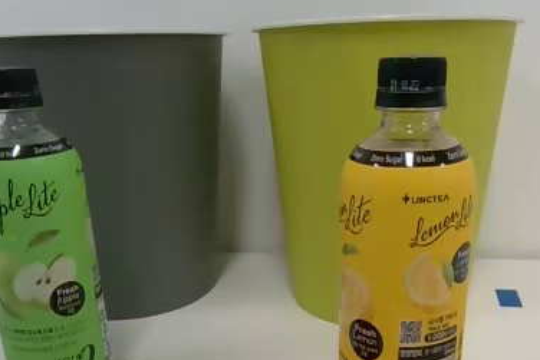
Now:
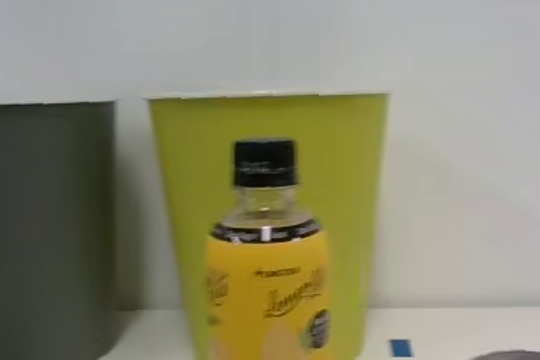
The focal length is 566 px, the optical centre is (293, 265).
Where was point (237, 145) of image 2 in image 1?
[382, 62]
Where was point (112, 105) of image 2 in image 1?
[220, 39]
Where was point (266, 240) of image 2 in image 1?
[410, 165]
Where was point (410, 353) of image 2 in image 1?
[518, 303]
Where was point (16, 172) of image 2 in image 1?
[131, 107]
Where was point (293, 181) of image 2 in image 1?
[442, 102]
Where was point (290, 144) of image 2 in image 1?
[444, 60]
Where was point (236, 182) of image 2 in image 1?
[377, 103]
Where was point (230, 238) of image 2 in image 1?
[373, 162]
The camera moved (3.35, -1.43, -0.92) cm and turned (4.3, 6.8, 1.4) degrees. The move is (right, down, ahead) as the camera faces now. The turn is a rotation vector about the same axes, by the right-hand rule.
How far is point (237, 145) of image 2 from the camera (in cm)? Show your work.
Match in image 1: (382, 62)
Lens distortion: small
With the camera's turn undone = (382, 62) rotated by (-4.3, -6.8, -1.4) degrees = (309, 109)
Parallax in x = 309 − 237 = 72 px
Pixels from centre = 309 − 293 = 16 px
Depth = (focal length × move right − pixels from centre × move ahead) ÷ parallax = (566 × 3.35 − 16 × (-0.92)) ÷ 72 = (1896.1 − (-14.72)) ÷ 72 = 1910.82 ÷ 72 = 26.5 cm
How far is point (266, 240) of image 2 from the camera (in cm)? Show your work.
Match in image 1: (410, 165)
Lens distortion: small
With the camera's turn undone = (410, 165) rotated by (-4.3, -6.8, -1.4) degrees = (339, 208)
Parallax in x = 339 − 266 = 73 px
Pixels from centre = 339 − 293 = 46 px
Depth = (focal length × move right − pixels from centre × move ahead) ÷ parallax = (566 × 3.35 − 46 × (-0.92)) ÷ 73 = (1896.1 − (-42.32)) ÷ 73 = 1938.42 ÷ 73 = 26.6 cm
